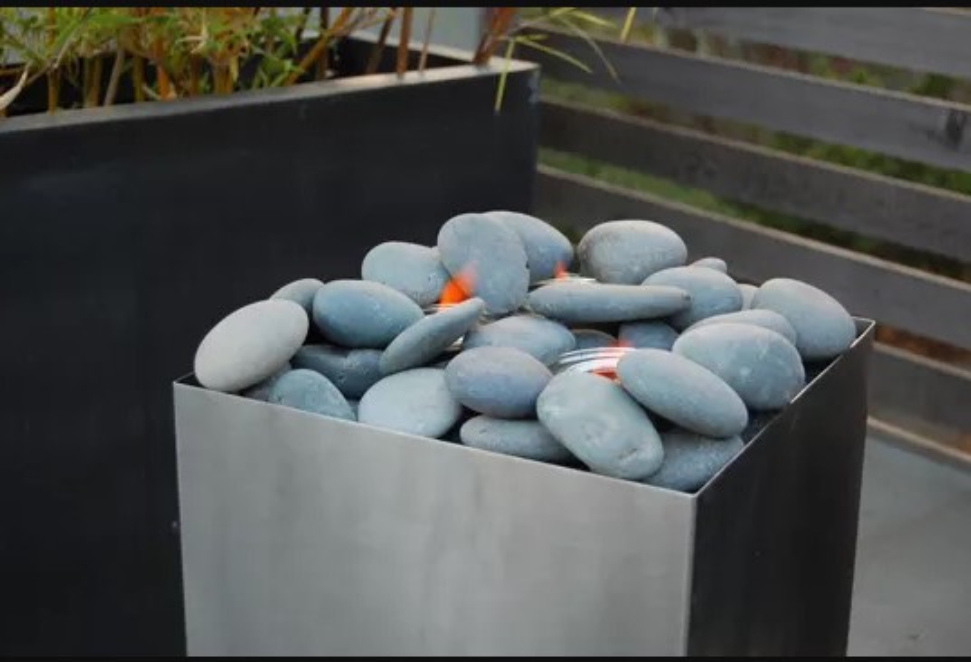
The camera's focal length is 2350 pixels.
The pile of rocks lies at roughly 6.4 feet from the camera.
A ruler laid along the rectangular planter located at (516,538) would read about 1.7 feet.
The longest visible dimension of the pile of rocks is 1.7 feet.
